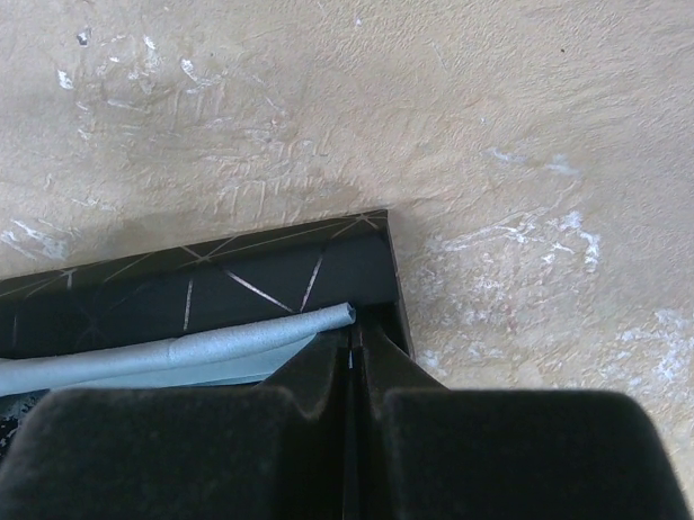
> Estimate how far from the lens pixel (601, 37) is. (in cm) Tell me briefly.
Pixel (601, 37) sits 11.7 cm from the camera.
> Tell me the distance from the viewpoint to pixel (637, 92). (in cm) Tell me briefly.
From where the picture was taken, pixel (637, 92) is about 12.1 cm away.
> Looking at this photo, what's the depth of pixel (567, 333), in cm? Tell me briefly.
In this image, the depth of pixel (567, 333) is roughly 14.9 cm.
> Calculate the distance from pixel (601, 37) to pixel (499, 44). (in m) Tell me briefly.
The actual distance between pixel (601, 37) and pixel (499, 44) is close to 0.027 m.
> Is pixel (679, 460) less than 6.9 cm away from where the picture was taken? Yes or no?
No.
